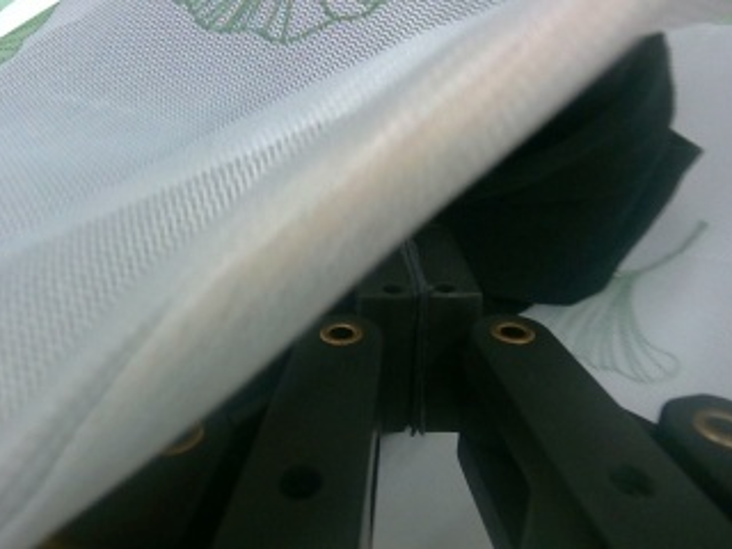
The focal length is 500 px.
What's farther from the viewpoint: pixel (712, 335) or pixel (589, 142)?
pixel (712, 335)
What's farther from the viewpoint: pixel (554, 364) or pixel (719, 243)?
pixel (719, 243)
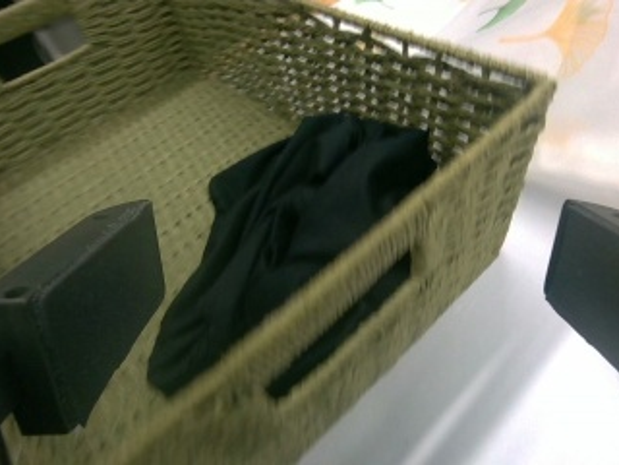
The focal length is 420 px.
What's farther from the viewpoint: pixel (380, 148) or pixel (93, 126)?
pixel (93, 126)
What's farther from the viewpoint: pixel (565, 250) or pixel (440, 341)?
pixel (440, 341)
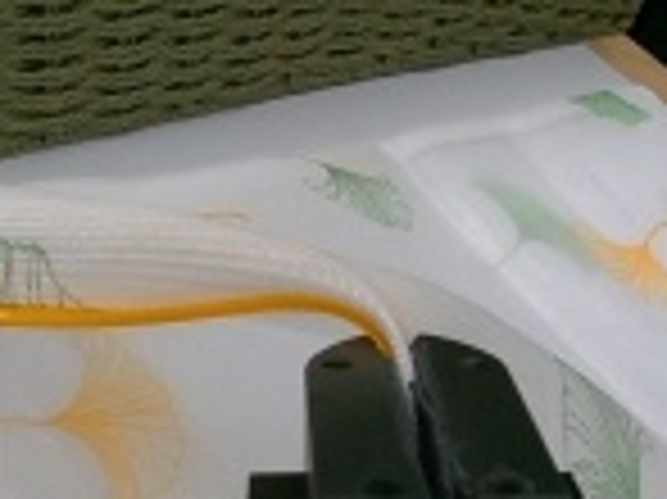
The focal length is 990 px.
What's farther from the viewpoint: pixel (188, 333) or pixel (578, 61)?
pixel (578, 61)
What's farther from the viewpoint: pixel (596, 351) or pixel (115, 392)?
pixel (596, 351)
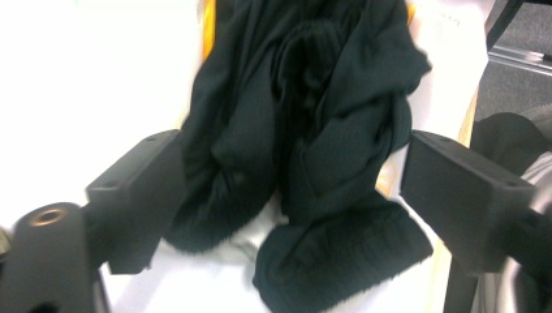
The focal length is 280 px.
What's farther from the viewpoint: pixel (339, 125) or pixel (452, 198)?
pixel (339, 125)
What's farther from the viewpoint: pixel (415, 106) or pixel (110, 240)?
pixel (415, 106)
